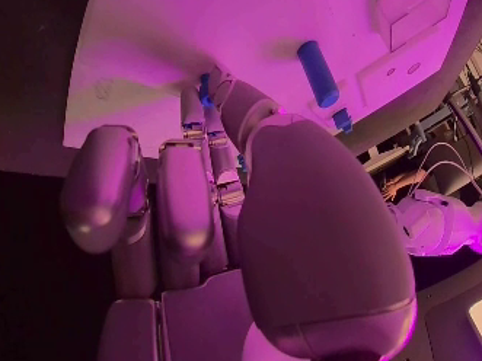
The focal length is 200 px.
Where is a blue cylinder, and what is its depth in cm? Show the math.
Position in the image: (325, 90)
Endpoints: (305, 42), (331, 105)
Apparent span = √((331 - 305)² + (105 - 42)²) = 68 px
True span ≈ 4.3 cm
Depth = focal length × true span / apparent span = 200 × 4.3 / 68 = 12.6 cm
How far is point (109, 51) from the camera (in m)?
0.094
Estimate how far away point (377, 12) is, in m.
0.132
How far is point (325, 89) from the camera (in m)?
0.123
